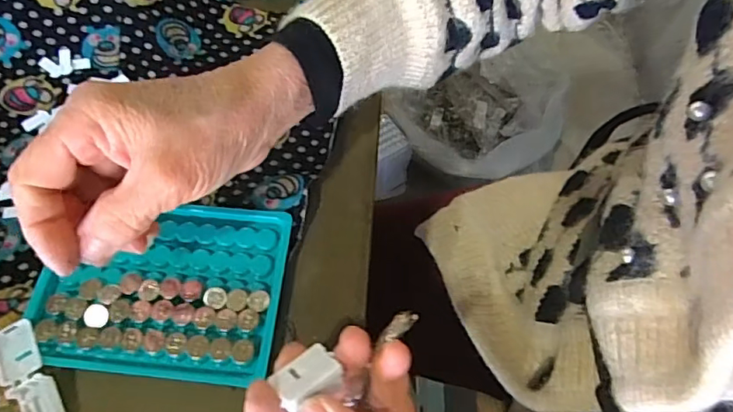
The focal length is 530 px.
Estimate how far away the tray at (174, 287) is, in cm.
29.2
